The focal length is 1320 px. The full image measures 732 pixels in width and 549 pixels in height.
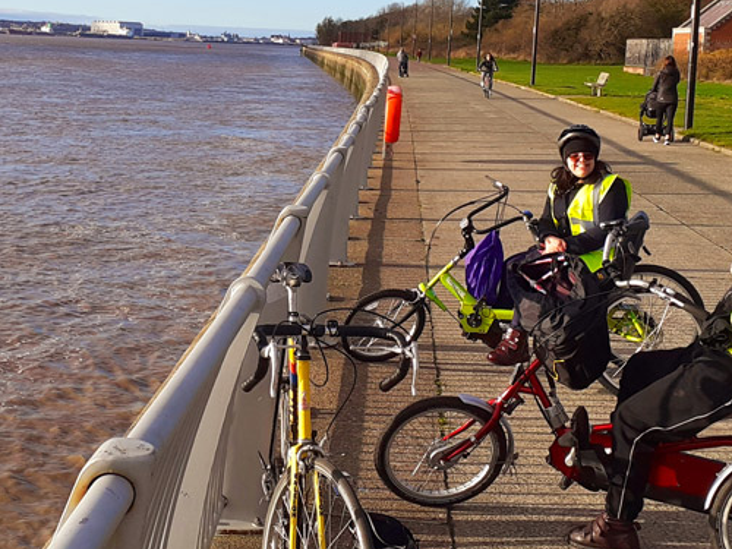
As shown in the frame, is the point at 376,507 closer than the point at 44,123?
Yes

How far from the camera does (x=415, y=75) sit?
6568cm

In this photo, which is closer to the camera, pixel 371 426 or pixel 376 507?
pixel 376 507

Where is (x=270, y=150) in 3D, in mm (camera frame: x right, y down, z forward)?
(-2291, -2961, 31337)

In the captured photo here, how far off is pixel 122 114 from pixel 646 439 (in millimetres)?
42358

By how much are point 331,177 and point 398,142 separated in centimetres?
1547

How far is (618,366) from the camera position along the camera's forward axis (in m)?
6.97

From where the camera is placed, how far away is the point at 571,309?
4875 millimetres

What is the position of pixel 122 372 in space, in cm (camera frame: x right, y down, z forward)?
(-186, 75, 993)

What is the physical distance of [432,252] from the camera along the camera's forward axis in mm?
11302

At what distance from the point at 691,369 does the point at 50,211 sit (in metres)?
16.1

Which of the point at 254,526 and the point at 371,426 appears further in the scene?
the point at 371,426

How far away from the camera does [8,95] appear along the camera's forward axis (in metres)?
57.6

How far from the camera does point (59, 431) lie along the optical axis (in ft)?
27.6

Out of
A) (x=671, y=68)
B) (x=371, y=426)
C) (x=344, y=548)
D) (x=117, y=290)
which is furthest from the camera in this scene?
(x=671, y=68)

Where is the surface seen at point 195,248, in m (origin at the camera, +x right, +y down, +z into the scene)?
(-2.09, -0.32, 16.07)

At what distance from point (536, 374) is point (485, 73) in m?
38.5

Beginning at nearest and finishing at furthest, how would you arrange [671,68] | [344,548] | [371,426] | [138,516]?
[138,516] → [344,548] → [371,426] → [671,68]

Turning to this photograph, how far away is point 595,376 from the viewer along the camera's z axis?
569 cm

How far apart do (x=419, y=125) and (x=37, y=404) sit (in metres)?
20.8

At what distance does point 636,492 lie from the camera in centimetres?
470

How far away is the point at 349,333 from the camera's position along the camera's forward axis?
3829 mm

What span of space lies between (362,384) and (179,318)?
5.04 m
